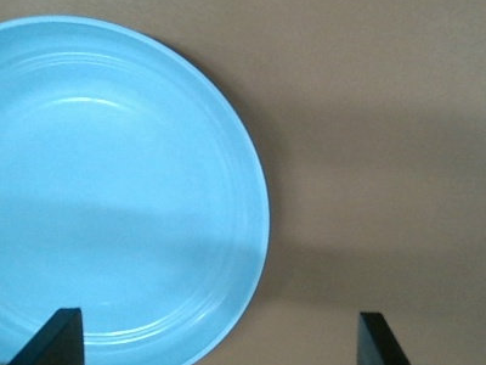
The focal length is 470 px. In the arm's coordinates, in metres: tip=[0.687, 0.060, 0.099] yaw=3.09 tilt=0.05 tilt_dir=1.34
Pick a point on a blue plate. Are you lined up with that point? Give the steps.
Blue plate: pixel (69, 200)
Going straight down, the gripper lands at: (235, 238)
Offset right in the image ≈ -0.089 m
Offset up in the image ≈ 0.019 m
Image right, in the arm's axes = (cos(yaw), sin(yaw)) = (cos(3.09), sin(3.09)) = (-0.999, 0.052)
Image up, in the arm's axes = (-sin(yaw), cos(yaw)) = (-0.052, -0.999)
Move = offset right × image right + offset up × image up = -0.089 × (-0.999, 0.052) + 0.019 × (-0.052, -0.999) = (0.088, -0.024) m
Goal = tip + move = (0.687, 0.060) + (0.088, -0.024) = (0.775, 0.036) m
Length of the move = √(0.088² + (-0.024)²) = 0.091 m
Lined up (within 0.02 m)? 0.091 ≥ 0.02, so no
